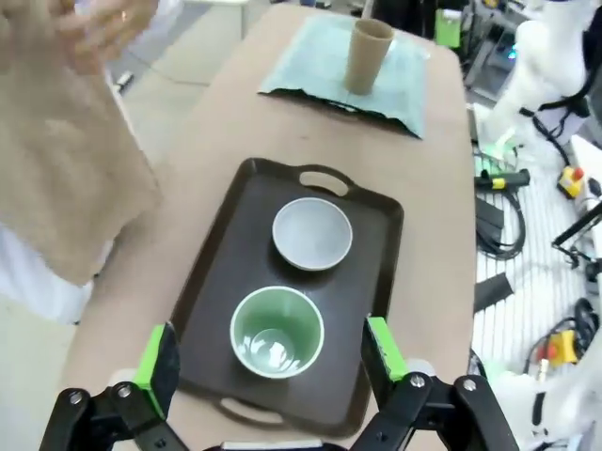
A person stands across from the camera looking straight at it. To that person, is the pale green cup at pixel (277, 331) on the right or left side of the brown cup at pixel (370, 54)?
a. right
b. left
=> a
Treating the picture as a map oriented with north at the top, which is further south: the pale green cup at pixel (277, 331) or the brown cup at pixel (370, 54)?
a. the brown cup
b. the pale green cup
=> b
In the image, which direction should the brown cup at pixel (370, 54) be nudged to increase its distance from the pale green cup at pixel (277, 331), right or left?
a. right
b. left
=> a
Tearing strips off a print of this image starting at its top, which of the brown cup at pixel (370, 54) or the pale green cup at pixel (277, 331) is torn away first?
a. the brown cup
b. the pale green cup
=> a
